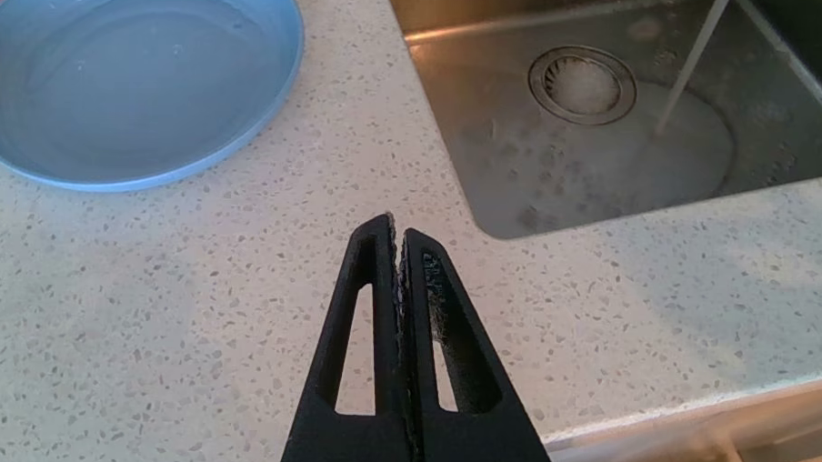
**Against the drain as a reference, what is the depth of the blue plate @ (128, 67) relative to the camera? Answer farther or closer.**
Closer.

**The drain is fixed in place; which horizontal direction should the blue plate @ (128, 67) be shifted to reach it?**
Right.

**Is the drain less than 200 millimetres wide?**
Yes.

